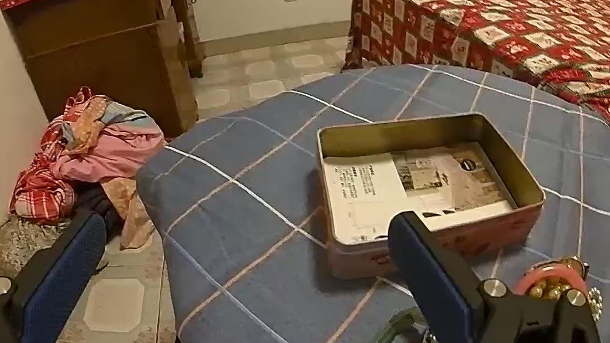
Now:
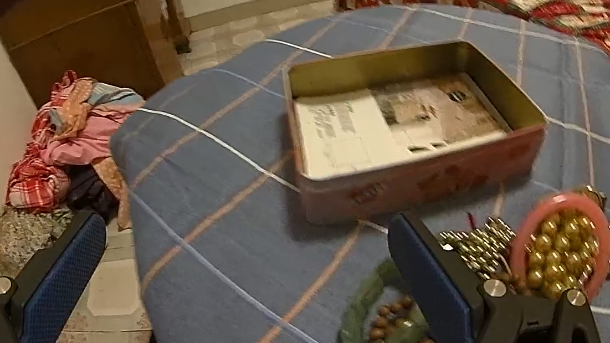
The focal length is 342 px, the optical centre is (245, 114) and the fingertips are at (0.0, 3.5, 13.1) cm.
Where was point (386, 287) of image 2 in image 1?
[398, 335]
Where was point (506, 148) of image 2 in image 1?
[507, 221]
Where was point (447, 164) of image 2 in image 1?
[456, 235]
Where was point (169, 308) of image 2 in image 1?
out of view
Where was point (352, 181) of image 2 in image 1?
[376, 246]
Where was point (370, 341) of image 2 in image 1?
out of view
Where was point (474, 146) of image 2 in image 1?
[480, 218]
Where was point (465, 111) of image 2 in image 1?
[474, 180]
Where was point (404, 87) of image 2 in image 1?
[421, 154]
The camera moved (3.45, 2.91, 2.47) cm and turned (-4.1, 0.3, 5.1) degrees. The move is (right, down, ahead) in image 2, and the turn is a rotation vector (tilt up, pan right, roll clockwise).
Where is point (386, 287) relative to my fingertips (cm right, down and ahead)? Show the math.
Match in image 1: (398, 335)
Lens distortion: too large to triangulate
Estimated depth ≈ 17.2 cm
Right of the camera ≈ 8.4 cm
Down from the camera ≈ 10.3 cm
From the fingertips = (right, down, depth) − fingertips = (8.4, 10.3, 17.2) − (0.0, 3.5, 13.1) = (8.4, 6.8, 4.1) cm
Between the fingers? no
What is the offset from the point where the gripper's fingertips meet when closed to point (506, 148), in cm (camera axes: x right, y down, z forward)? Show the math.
Match in image 1: (507, 221)
Lens distortion: too large to triangulate
Estimated depth ≈ 18.5 cm
Right of the camera ≈ 18.1 cm
Down from the camera ≈ 2.4 cm
From the fingertips = (right, down, depth) − fingertips = (18.1, 2.4, 18.5) − (0.0, 3.5, 13.1) = (18.1, -1.1, 5.4) cm
Between the fingers? no
